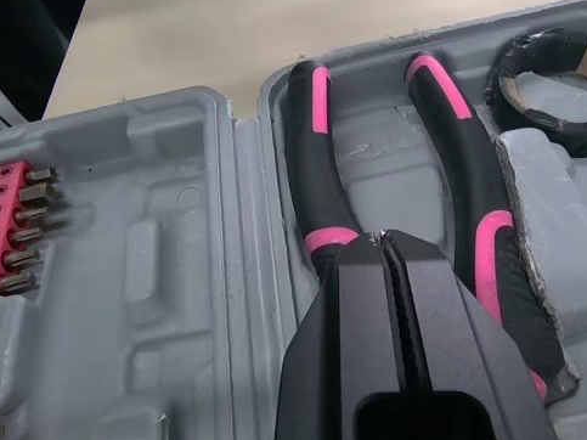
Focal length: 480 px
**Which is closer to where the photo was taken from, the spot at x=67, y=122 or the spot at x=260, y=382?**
The spot at x=260, y=382

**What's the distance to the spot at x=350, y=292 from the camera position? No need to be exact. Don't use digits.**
Seven centimetres

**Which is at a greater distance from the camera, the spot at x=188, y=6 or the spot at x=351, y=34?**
The spot at x=188, y=6

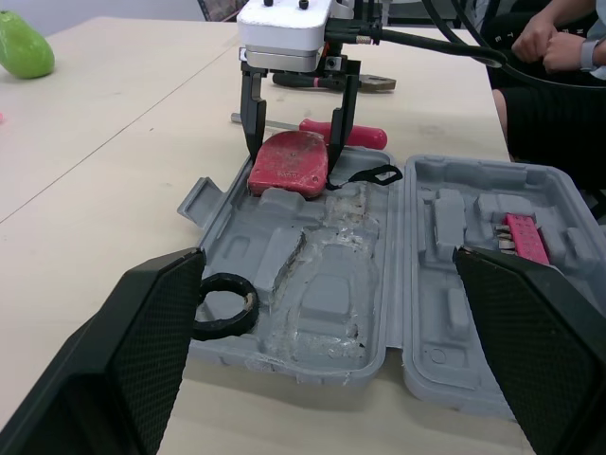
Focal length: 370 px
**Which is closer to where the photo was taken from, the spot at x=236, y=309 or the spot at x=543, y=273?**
The spot at x=543, y=273

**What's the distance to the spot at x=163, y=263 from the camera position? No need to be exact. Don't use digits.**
Eight centimetres

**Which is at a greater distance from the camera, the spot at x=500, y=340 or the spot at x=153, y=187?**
The spot at x=153, y=187

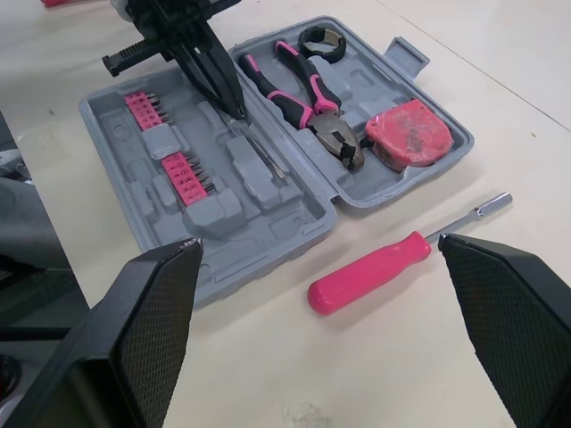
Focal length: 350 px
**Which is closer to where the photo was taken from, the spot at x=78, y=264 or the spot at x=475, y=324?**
The spot at x=475, y=324

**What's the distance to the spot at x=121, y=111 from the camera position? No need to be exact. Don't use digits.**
Twenty-eight centimetres

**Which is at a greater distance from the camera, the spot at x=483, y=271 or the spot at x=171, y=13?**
The spot at x=171, y=13

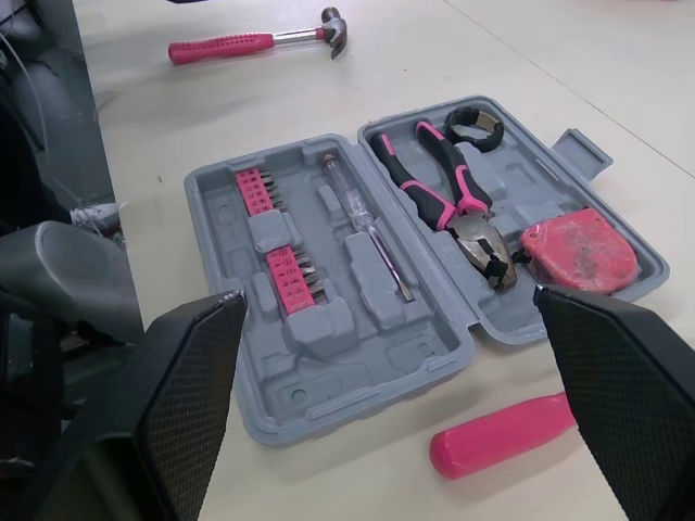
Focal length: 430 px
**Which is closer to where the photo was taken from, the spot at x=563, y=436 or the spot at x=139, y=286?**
The spot at x=563, y=436

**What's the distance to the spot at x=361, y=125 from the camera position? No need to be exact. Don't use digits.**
Thirty-six centimetres

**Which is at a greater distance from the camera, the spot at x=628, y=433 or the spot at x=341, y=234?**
The spot at x=341, y=234

